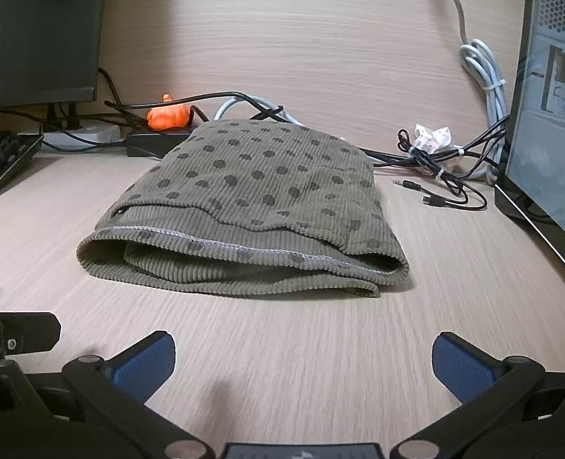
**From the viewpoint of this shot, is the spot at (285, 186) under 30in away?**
Yes

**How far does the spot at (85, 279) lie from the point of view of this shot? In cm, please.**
24.5cm or so.

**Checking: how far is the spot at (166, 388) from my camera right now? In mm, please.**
It's 171mm away.

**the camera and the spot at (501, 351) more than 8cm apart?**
Yes

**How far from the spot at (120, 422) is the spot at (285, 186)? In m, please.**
Roughly 0.252m in a straight line.

